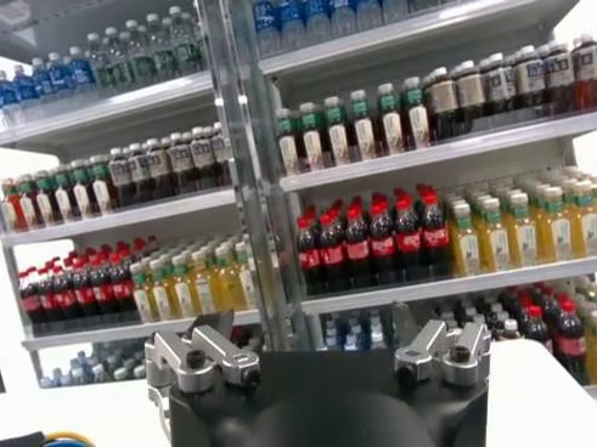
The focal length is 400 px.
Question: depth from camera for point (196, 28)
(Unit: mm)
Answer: Roughly 1205 mm from the viewpoint.

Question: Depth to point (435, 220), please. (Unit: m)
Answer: The camera is 1.055 m from point (435, 220).

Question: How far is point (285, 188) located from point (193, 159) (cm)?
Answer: The distance is about 31.5 cm.

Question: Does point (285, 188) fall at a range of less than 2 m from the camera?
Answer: Yes

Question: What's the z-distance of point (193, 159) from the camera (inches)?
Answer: Close to 47.9 in.

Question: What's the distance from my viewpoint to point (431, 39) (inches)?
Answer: About 46.7 in from the camera.

